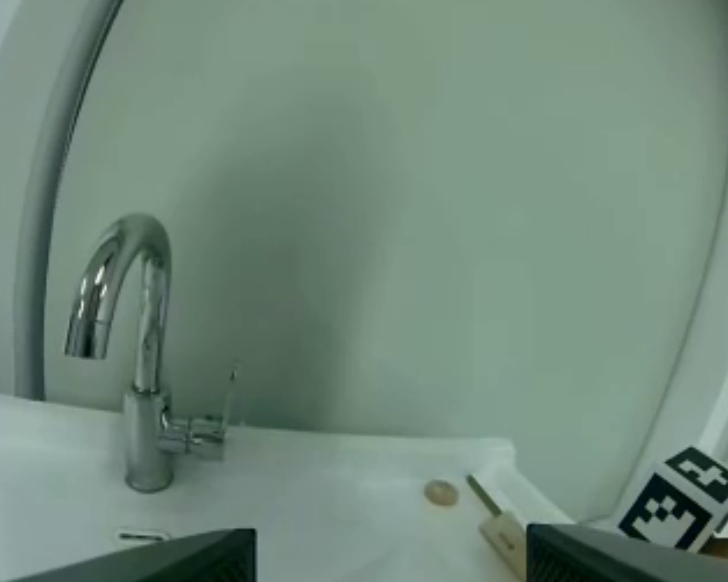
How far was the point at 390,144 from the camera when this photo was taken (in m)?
0.535

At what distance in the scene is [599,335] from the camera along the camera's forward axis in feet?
2.325

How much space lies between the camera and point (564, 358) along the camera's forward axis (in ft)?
2.254

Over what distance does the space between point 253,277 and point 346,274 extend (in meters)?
0.137

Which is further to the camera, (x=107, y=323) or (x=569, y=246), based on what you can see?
(x=569, y=246)

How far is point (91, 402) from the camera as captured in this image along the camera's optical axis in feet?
1.522

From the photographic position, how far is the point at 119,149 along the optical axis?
443mm

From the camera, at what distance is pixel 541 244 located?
0.628m

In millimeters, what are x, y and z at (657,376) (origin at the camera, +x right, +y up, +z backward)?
(878, -228, -813)

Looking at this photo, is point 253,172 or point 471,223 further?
point 471,223

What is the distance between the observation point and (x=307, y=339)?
21.32 inches

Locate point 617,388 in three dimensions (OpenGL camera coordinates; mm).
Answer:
(678, -241, -763)

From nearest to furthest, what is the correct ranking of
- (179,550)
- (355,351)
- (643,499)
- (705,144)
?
1. (179,550)
2. (643,499)
3. (355,351)
4. (705,144)

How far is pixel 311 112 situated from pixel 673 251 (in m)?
0.947

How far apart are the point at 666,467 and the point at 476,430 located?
0.519m

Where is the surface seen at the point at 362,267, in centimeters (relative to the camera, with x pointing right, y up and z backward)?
(-0.2, 3.6, -55.0)

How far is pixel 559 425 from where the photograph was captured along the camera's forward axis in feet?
2.363

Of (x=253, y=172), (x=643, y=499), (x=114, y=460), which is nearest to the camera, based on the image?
(x=643, y=499)

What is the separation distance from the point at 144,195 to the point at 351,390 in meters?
0.429

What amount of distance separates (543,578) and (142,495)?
1.241 ft

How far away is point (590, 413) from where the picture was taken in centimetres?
74.6

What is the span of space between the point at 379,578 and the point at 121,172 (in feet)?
1.966

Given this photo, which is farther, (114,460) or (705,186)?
(705,186)
